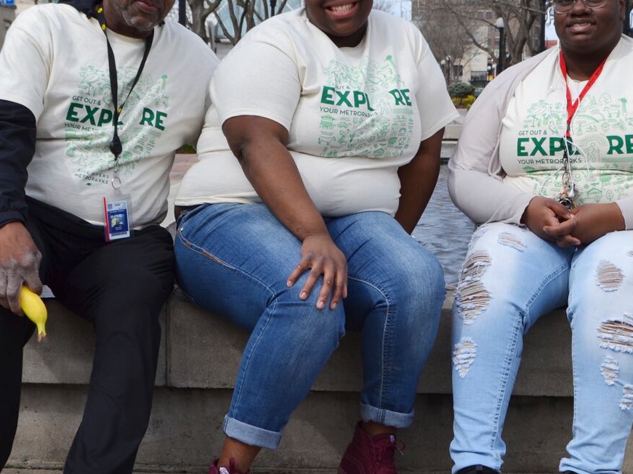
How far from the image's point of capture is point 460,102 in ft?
115

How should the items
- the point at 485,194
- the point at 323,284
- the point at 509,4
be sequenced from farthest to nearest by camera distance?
1. the point at 509,4
2. the point at 485,194
3. the point at 323,284

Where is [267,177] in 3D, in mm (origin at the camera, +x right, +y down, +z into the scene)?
(-133, -164, 2985)

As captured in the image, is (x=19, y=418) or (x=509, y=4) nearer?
(x=19, y=418)

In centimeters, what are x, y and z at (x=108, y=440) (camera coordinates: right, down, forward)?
(-51, 50, 272)

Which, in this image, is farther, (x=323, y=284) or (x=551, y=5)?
(x=551, y=5)

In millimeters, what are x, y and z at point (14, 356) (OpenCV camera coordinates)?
(-778, 307, 2850)

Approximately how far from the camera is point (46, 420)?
11.1 ft

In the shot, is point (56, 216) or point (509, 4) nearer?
point (56, 216)

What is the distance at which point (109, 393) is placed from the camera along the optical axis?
277 centimetres

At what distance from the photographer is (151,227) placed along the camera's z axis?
10.8 ft

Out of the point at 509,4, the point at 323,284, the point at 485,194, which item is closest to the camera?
the point at 323,284

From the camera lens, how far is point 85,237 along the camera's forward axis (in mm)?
3143

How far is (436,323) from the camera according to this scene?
2952mm

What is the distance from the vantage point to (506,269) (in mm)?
3015

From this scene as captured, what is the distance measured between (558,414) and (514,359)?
1.50 feet

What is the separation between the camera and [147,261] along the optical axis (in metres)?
3.08

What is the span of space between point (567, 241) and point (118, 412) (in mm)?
1333

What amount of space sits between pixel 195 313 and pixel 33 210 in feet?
1.79

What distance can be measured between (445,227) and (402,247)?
9.53 feet

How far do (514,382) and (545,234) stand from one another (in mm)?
463

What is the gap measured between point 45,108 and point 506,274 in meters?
1.39

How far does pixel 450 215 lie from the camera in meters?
6.44
